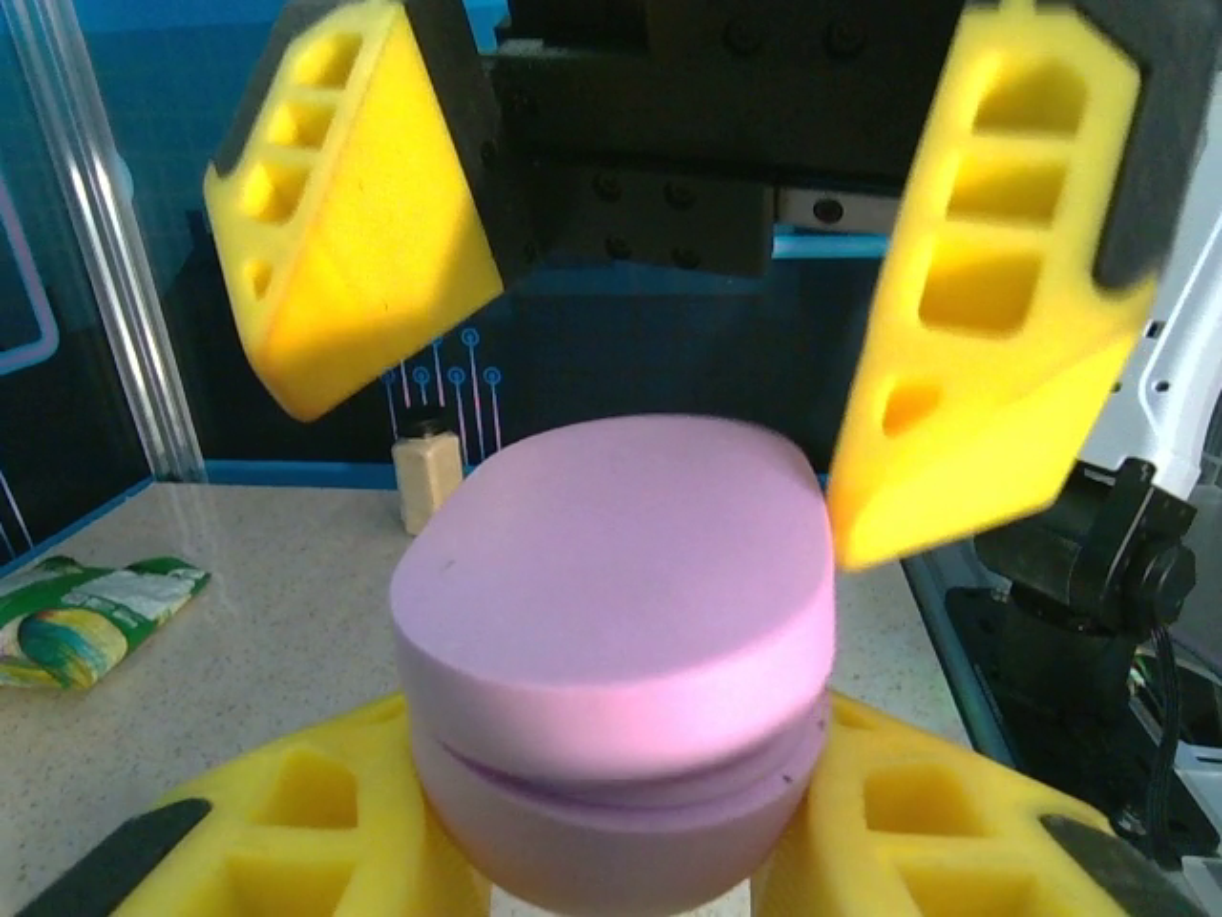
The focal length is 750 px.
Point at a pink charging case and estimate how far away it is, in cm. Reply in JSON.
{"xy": [613, 606], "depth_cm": 5.9}
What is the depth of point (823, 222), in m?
0.144
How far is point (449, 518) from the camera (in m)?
0.076
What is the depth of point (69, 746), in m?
0.418
